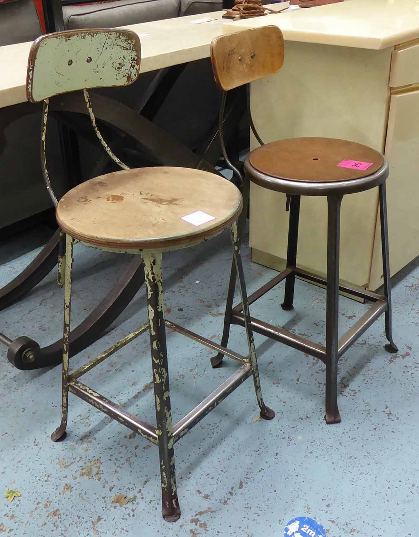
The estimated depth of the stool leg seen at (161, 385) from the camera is 149.9 cm.
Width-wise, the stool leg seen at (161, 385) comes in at 2.4 cm.
